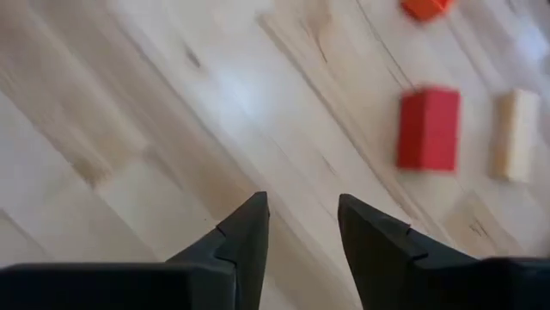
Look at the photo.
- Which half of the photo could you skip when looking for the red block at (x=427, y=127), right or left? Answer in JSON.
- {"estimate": "left"}
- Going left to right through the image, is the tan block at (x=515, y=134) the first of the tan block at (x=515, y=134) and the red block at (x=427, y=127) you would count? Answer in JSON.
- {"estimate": "no"}
